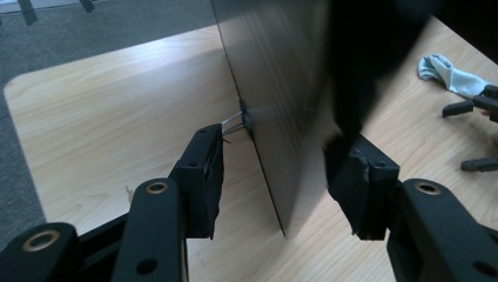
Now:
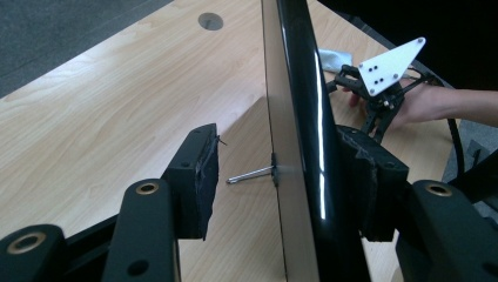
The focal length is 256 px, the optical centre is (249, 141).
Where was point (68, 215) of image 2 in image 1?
hidden
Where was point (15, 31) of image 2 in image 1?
[142, 21]
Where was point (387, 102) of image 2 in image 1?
out of view
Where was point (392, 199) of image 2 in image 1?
on the gripper
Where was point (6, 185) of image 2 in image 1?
[153, 106]
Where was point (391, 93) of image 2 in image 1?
out of view
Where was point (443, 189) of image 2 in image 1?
on the gripper
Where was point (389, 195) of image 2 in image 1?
on the gripper
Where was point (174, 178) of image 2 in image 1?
on the gripper
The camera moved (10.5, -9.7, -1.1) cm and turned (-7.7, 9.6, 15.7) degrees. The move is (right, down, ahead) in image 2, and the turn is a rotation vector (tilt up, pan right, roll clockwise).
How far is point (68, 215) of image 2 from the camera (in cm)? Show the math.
In image 1: hidden, so can't triangulate
Depth ≈ 30.5 cm
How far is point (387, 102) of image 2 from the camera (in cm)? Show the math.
In image 1: out of view, so can't triangulate
Depth ≈ 34.4 cm
